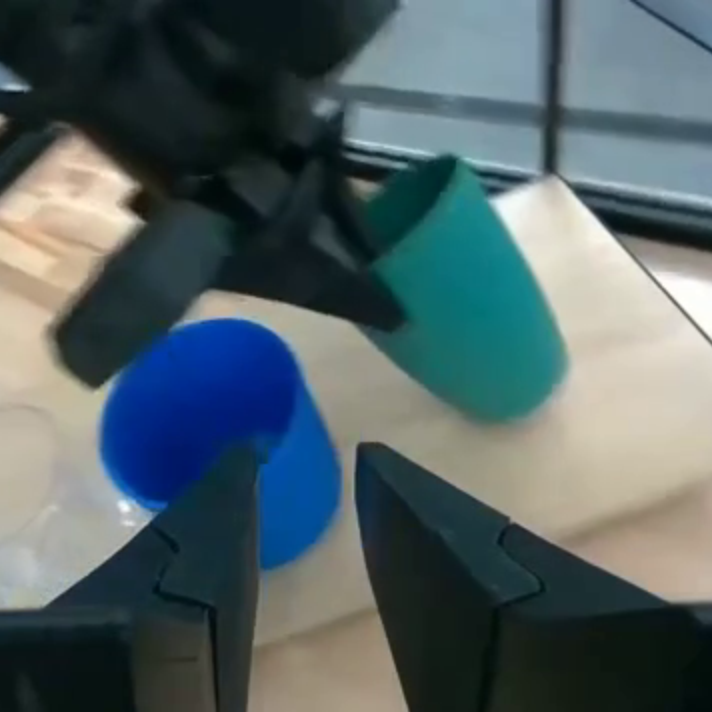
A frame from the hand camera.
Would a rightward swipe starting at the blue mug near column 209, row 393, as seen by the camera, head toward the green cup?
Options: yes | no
yes

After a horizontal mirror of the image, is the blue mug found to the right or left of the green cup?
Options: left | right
right

